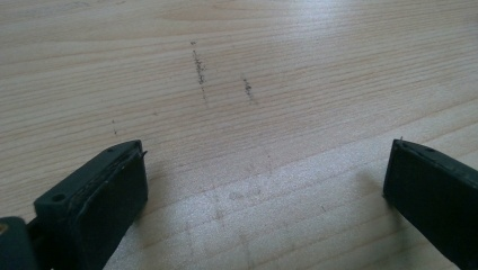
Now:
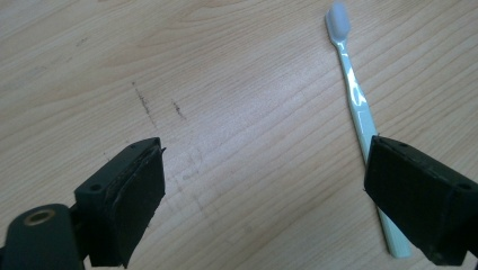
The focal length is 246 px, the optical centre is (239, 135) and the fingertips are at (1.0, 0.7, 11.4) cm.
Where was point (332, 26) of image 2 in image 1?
out of view
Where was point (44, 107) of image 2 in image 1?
[61, 44]
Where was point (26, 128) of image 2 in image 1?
[22, 63]
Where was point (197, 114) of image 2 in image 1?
[278, 101]
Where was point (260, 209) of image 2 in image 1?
out of view
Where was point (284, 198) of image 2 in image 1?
out of view
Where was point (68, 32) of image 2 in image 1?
out of view
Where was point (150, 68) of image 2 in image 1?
[222, 31]
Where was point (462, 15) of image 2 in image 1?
out of view
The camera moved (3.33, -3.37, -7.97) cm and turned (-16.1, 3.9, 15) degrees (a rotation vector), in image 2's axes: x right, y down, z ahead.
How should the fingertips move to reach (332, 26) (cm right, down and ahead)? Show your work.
Same point in image 1: out of view, so can't triangulate
Estimated depth ≈ 18.8 cm
Right of the camera = (x - centre x) × depth / focal length = (332 - 239) × 18.8 / 246 = 7.1 cm
Down from the camera = (y - centre y) × depth / focal length = (26 - 135) × 18.8 / 246 = -8.3 cm
Offset = (right, down, depth) - fingertips = (7.1, -8.3, 18.8) - (1.0, 0.7, 11.4) = (6.1, -9.0, 7.4) cm
Between the fingers? no
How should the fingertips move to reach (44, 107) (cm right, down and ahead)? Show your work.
Same point in image 1: (61, 44)
Lens distortion: small
With the camera's turn undone = (61, 44) rotated by (16.1, -3.9, -15) degrees = (-24, 12)
Disparity in y = 12 - 107 = -95 px
Pixels from centre = 12 - 135 = -123 px
Depth = (focal length × move down - pixels from centre × move ahead) / disparity = (246 × (-3.37) - (-123) × (-7.97)) / (-95) = (-829.02 - 980.31) / (-95) = -1809.33 / (-95) = 19.0 cm
Right of the camera ≈ -15.2 cm
Down from the camera ≈ -2.2 cm
Offset = (right, down, depth) - fingertips = (-15.2, -2.2, 19.0) - (1.0, 0.7, 11.4) = (-16.2, -2.9, 7.6) cm
Between the fingers? no
